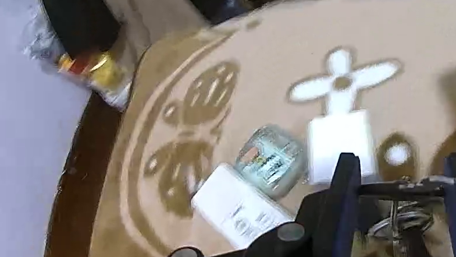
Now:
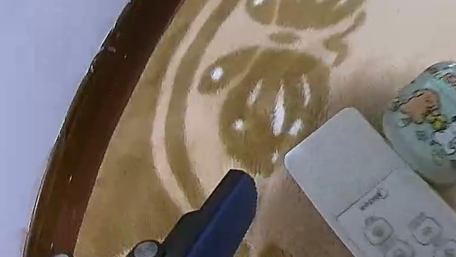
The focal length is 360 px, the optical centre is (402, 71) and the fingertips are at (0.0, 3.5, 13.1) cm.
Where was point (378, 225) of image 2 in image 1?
[241, 224]
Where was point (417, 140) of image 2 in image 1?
[251, 173]
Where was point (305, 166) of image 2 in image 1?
[202, 202]
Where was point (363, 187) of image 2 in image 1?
[231, 206]
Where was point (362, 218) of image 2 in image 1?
[233, 222]
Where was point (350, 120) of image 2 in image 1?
[221, 170]
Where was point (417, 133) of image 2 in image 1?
[250, 169]
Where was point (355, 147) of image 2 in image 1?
[224, 185]
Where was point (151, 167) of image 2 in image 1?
[124, 231]
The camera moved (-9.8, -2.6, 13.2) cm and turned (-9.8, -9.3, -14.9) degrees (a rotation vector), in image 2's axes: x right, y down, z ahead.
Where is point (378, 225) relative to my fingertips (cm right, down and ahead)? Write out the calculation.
Same point in image 1: (241, 224)
Lens distortion: too large to triangulate
Depth ≈ 15.6 cm
Right of the camera ≈ -1.1 cm
Down from the camera ≈ 7.1 cm
From the fingertips = (right, down, depth) − fingertips = (-1.1, 7.1, 15.6) − (0.0, 3.5, 13.1) = (-1.1, 3.6, 2.5) cm
Would the fingertips close on that exact spot? no
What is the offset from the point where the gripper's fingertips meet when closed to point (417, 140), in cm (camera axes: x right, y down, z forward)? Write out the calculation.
Same point in image 1: (251, 173)
Lens distortion: too large to triangulate
Depth ≈ 16.9 cm
Right of the camera = (x − centre x) × depth / focal length = (417 − 402) × 16.9 / 360 = 0.7 cm
Down from the camera = (y − centre y) × depth / focal length = (140 − 71) × 16.9 / 360 = 3.2 cm
From the fingertips = (right, down, depth) − fingertips = (0.7, 3.2, 16.9) − (0.0, 3.5, 13.1) = (0.7, -0.3, 3.8) cm
Would the fingertips close on that exact spot? no
